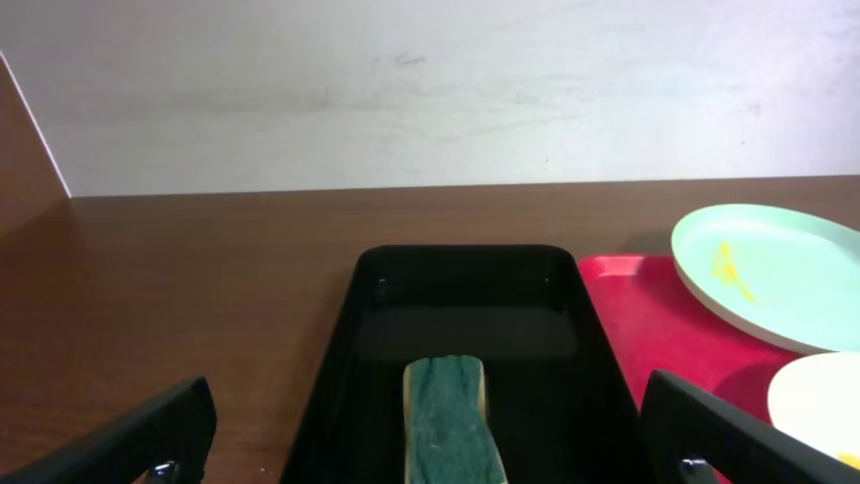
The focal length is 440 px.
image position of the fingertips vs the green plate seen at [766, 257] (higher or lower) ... lower
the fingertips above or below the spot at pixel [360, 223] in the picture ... below
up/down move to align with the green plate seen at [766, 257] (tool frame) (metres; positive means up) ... -0.120
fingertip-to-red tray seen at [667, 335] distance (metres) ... 0.315
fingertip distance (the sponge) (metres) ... 0.158
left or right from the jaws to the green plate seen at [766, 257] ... right
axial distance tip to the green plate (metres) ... 0.292
